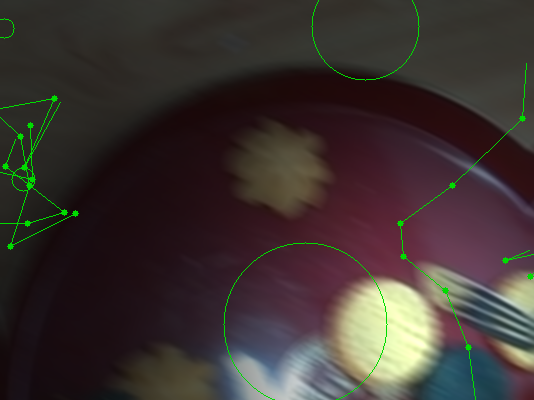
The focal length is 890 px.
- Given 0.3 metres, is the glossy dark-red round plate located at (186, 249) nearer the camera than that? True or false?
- false
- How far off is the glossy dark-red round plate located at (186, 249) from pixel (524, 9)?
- 0.234 metres
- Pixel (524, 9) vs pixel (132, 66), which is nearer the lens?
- pixel (132, 66)
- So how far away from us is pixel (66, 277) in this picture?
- 0.369 metres
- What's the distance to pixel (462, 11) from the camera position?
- 0.467 metres
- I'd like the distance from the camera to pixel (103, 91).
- 0.400 metres
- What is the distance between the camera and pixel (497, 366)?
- 0.404 metres
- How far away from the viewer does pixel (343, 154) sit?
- 0.420 metres
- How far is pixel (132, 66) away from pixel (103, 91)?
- 0.017 metres
